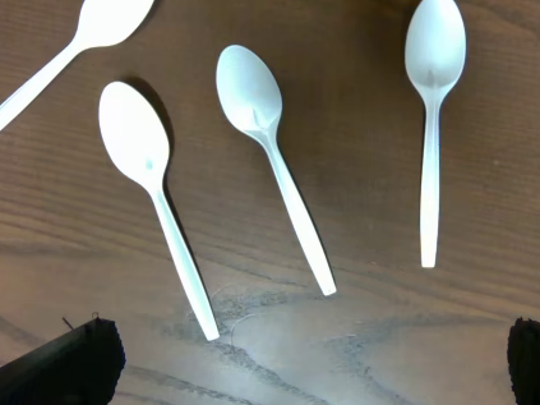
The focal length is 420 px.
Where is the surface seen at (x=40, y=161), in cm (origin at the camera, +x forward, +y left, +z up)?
(27.8, 14.6, 2.6)

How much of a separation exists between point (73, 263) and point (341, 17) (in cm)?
23.3

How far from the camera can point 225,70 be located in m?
0.263

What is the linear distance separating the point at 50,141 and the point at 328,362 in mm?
227

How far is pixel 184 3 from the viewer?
269 mm

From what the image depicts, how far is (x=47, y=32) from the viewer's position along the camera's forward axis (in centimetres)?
27.8

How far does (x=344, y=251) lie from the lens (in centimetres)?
26.1

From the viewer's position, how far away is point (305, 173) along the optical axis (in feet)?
0.861

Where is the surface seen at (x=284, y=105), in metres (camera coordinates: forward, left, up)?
(0.263, -0.009, 0.062)

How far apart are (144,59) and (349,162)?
0.480 ft

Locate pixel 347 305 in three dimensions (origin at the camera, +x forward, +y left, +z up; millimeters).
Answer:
(261, -50, -66)

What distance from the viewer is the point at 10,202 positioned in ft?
0.920

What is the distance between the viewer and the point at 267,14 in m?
0.264

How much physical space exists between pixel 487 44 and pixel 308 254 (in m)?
0.177

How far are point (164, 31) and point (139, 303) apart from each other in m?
0.174

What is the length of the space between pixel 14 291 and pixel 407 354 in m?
0.254

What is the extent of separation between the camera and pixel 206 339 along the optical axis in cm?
26.9

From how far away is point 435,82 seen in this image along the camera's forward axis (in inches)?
9.67
